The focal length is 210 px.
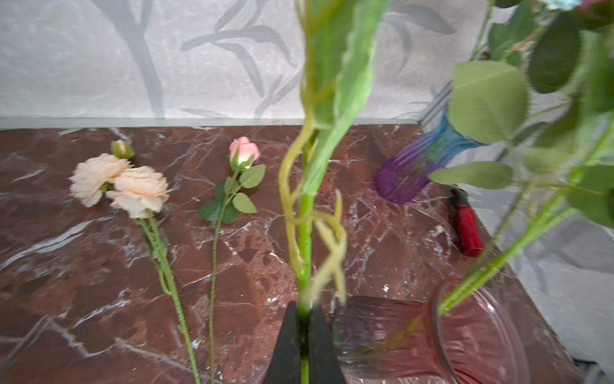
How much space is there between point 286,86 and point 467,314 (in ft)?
1.59

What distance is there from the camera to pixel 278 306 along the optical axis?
34.1cm

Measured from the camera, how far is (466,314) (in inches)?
8.69

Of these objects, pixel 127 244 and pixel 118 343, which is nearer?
pixel 118 343

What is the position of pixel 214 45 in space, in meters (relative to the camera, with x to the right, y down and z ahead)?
(-0.160, -0.237, 0.374)

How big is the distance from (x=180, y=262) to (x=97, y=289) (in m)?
0.10

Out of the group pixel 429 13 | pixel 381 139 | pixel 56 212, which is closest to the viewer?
pixel 56 212

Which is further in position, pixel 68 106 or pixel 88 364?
pixel 68 106

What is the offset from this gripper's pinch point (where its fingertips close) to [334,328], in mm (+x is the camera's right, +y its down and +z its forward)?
(47, 157, 255)

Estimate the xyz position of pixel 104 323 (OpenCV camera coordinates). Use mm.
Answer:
(-253, 154, 269)

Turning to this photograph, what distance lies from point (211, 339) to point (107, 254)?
7.19 inches

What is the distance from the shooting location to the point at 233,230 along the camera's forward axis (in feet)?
1.22

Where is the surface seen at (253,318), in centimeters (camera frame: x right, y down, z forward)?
(-7.9, 17.9, 32.2)

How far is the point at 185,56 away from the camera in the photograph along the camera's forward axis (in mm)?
373

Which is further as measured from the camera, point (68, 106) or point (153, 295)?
point (68, 106)

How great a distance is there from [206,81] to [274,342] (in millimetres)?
448

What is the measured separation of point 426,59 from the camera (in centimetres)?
57.2

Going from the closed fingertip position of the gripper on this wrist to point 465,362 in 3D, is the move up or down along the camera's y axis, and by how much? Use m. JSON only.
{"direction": "down", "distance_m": 0.108}

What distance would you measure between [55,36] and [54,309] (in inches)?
13.31

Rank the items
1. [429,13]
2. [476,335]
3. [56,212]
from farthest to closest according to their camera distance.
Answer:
[429,13], [56,212], [476,335]

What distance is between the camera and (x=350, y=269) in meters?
0.41

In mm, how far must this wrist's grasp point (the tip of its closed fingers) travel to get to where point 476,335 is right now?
226

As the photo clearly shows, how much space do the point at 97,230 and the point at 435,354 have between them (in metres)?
0.43

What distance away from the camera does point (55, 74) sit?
33.0 cm

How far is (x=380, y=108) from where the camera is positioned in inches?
26.31

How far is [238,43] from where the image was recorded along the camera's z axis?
0.38m

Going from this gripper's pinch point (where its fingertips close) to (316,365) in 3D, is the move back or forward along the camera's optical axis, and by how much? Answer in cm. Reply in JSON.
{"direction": "back", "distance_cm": 3.3}
